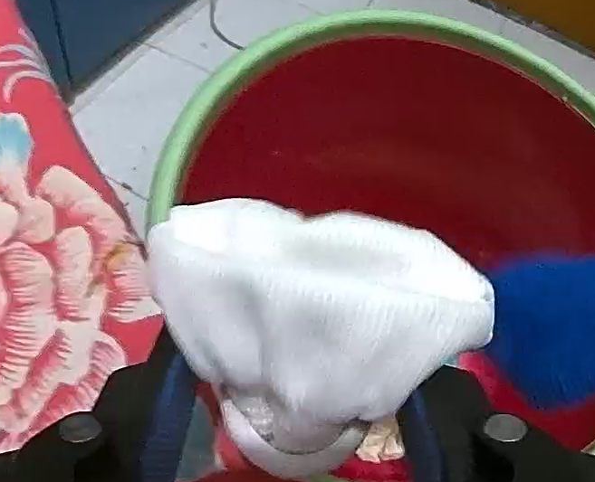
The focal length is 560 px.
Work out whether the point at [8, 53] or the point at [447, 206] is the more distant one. the point at [447, 206]
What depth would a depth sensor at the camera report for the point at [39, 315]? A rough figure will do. 16 cm
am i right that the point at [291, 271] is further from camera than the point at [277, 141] nope
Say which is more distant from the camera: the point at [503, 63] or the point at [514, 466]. the point at [503, 63]
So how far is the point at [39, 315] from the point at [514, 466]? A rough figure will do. 15 cm
